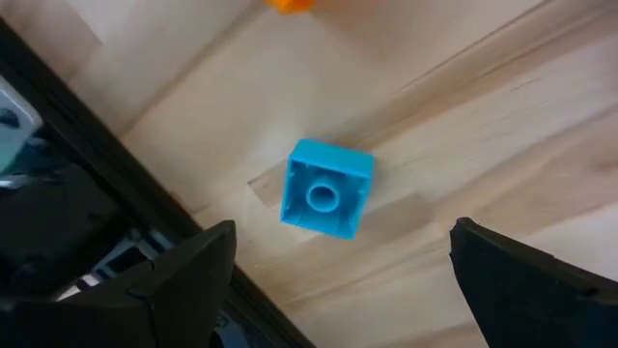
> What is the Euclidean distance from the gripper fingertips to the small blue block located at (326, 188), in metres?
0.02 metres
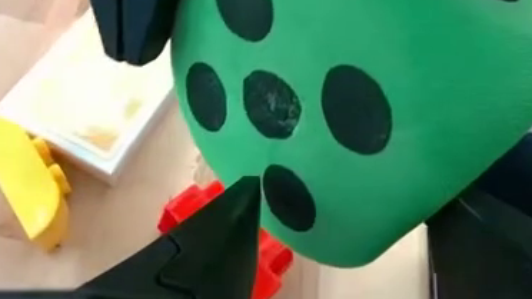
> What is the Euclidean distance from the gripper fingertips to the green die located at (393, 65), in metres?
0.05 metres
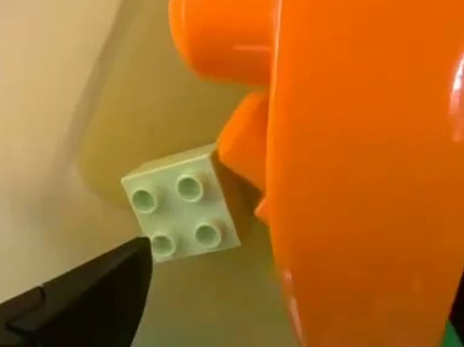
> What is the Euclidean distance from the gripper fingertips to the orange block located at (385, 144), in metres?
0.05 metres
